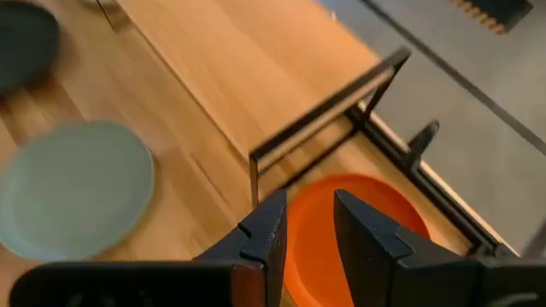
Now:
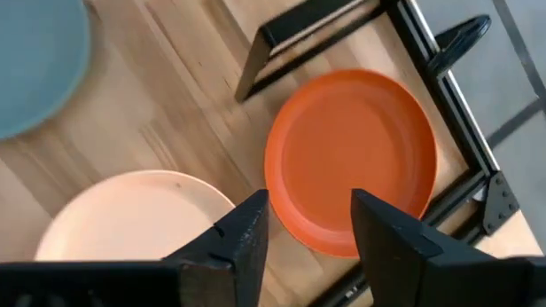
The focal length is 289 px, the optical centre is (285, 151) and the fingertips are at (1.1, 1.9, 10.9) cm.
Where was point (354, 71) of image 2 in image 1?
[341, 175]
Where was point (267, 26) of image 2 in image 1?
[254, 149]
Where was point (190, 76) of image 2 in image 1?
[219, 198]
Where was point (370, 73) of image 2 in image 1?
[354, 174]
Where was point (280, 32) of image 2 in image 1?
[263, 148]
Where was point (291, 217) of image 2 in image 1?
[304, 301]
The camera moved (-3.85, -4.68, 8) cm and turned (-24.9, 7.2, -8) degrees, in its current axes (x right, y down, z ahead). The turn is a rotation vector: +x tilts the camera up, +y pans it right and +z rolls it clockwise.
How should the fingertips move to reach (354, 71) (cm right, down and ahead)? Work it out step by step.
Match in image 1: (341, 175)
Lens distortion: small
Corrected for the turn = (341, 175) rotated by (24.9, -7.2, 8) degrees = (311, 51)
Shift in x = 311 - 354 = -43 px
Pixels from centre = 311 - 285 = 26 px
Depth = (focal length * move right - pixels from centre * move ahead) / shift = (289 * (-3.85) - 26 * 8) / (-43) = (-1112.65 - 208) / (-43) = -1320.65 / (-43) = 30.7 cm
Right of the camera = (x - centre x) * depth / focal length = (354 - 285) * 30.7 / 289 = 7.3 cm
Down from the camera = (y - centre y) * depth / focal length = (71 - 151) * 30.7 / 289 = -8.5 cm
Offset = (right, down, depth) - fingertips = (7.3, -8.5, 30.7) - (1.1, 1.9, 10.9) = (6.2, -10.4, 19.8) cm
Is that point where the fingertips would close? no
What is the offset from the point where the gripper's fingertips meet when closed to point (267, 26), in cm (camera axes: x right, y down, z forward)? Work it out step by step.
Match in image 1: (254, 149)
Lens distortion: small
Corrected for the turn = (254, 149) rotated by (24.9, -7.2, 8) degrees = (221, 5)
Shift in x = 221 - 267 = -46 px
Pixels from centre = 221 - 285 = -64 px
Depth = (focal length * move right - pixels from centre * move ahead) / shift = (289 * (-3.85) - (-64) * 8) / (-46) = (-1112.65 - (-512)) / (-46) = -600.65 / (-46) = 13.1 cm
Right of the camera = (x - centre x) * depth / focal length = (267 - 285) * 13.1 / 289 = -0.8 cm
Down from the camera = (y - centre y) * depth / focal length = (26 - 151) * 13.1 / 289 = -5.7 cm
Offset = (right, down, depth) - fingertips = (-0.8, -5.7, 13.1) - (1.1, 1.9, 10.9) = (-1.9, -7.6, 2.2) cm
Is that point where the fingertips would close? no
